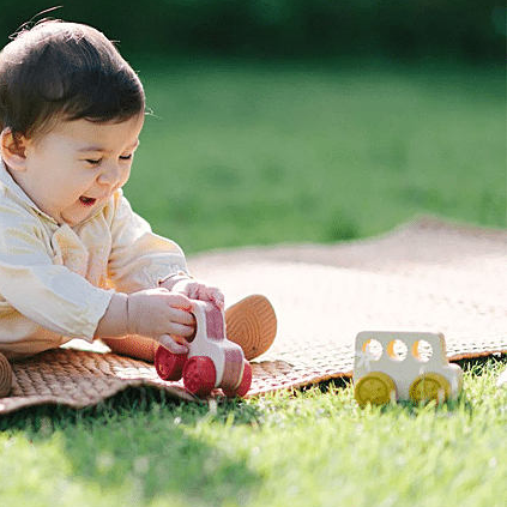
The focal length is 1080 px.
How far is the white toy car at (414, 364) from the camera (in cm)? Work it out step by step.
Endpoints: (352, 371), (462, 371)
Physical span ≈ 22.9 cm
Apparent span = 462 − 352 = 110 px
Depth = focal length × physical span ÷ apparent span = 1080 × 22.9 ÷ 110 = 224.8 cm
